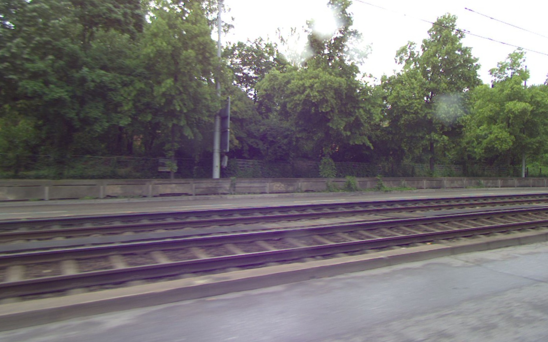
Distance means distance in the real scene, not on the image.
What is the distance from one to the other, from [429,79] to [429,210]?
856 inches

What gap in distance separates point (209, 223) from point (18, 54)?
40.2 feet

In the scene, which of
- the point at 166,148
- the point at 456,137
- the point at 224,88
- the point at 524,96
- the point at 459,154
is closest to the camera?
the point at 166,148

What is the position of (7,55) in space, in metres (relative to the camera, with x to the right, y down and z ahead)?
(-10.53, -4.40, 15.04)

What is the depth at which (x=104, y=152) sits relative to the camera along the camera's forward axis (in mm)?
27244

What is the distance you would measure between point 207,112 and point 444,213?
16719 millimetres

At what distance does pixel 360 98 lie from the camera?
976 inches

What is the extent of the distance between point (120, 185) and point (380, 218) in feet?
41.3

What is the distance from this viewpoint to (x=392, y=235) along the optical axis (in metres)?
7.30

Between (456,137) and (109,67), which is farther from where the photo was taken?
(456,137)

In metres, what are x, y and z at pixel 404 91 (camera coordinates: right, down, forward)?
(9.79, -5.76, 29.28)

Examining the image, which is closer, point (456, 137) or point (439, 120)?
point (439, 120)

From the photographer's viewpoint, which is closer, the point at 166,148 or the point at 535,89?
the point at 166,148

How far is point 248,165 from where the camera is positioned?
27756 millimetres

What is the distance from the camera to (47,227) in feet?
24.6

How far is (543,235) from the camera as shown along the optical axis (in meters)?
8.08

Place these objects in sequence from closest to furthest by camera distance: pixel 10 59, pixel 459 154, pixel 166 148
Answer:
pixel 10 59 < pixel 166 148 < pixel 459 154

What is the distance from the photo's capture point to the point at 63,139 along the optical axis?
59.6 ft

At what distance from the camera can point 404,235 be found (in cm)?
750

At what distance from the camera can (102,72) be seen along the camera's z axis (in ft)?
53.8

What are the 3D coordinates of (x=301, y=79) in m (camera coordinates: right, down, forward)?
(1.64, -5.32, 23.31)

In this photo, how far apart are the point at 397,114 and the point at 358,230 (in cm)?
2407

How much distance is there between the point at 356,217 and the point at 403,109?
71.2 feet
